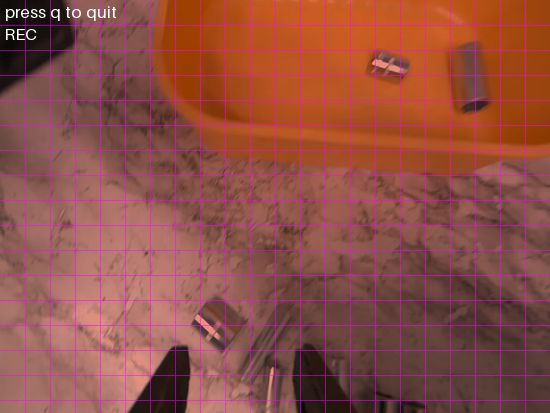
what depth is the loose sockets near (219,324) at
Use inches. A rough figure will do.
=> About 7 in from the camera.
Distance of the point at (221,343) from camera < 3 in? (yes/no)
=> No
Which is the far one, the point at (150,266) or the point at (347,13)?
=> It's the point at (347,13).
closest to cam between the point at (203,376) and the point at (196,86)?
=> The point at (203,376) is closer.
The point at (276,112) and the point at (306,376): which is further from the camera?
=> The point at (276,112), it's more distant.
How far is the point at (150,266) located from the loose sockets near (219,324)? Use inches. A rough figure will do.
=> Looks like 2 in.
